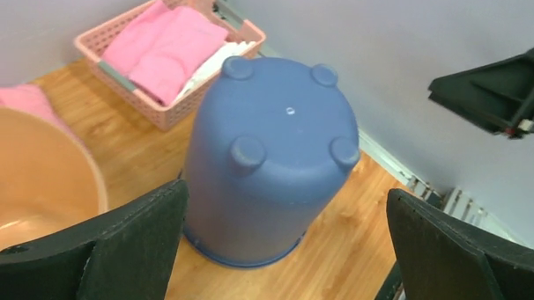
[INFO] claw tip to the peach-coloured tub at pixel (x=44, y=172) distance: 421mm
